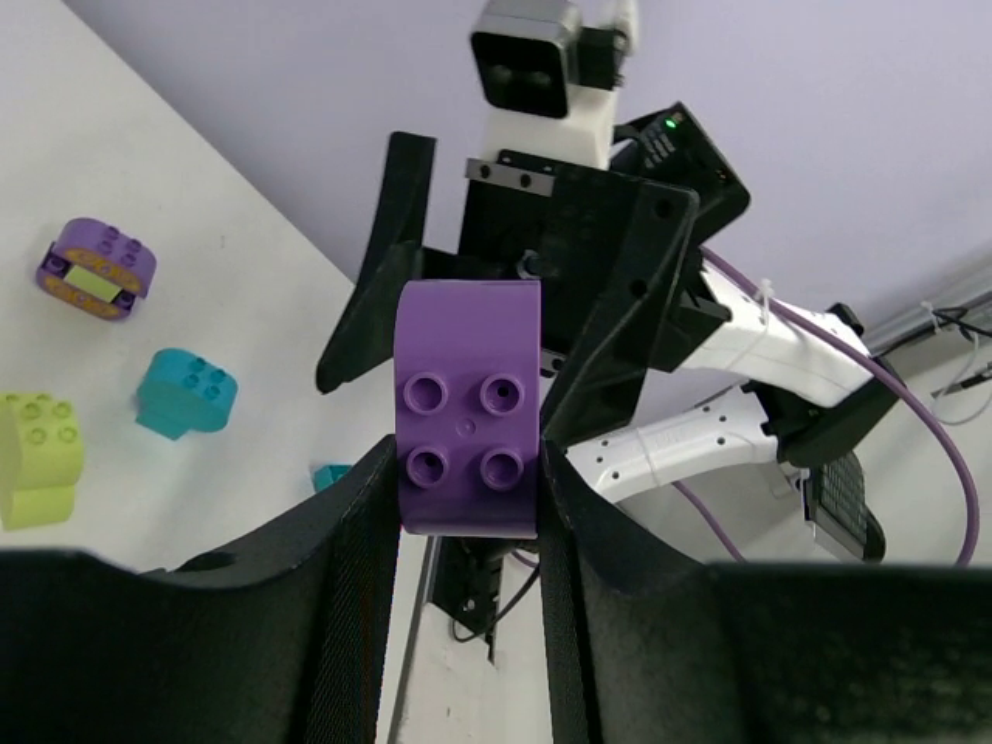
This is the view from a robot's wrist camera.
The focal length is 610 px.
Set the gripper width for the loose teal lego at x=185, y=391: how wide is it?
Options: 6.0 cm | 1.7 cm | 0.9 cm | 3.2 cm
6.0 cm
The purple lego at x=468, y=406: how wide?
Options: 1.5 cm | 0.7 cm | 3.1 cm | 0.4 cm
3.1 cm
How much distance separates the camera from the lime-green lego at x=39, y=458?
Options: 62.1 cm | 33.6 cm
33.6 cm
